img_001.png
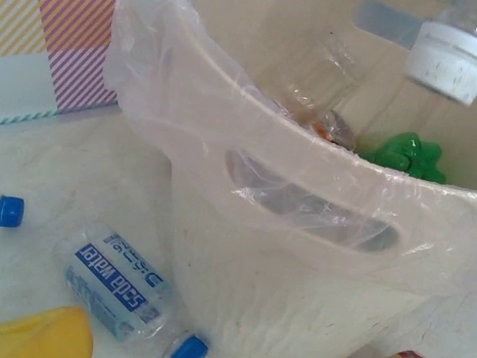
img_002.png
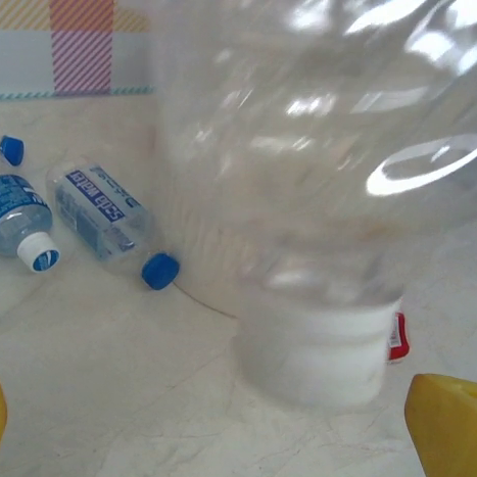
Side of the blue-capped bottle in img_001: left.
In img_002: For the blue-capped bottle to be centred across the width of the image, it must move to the right.
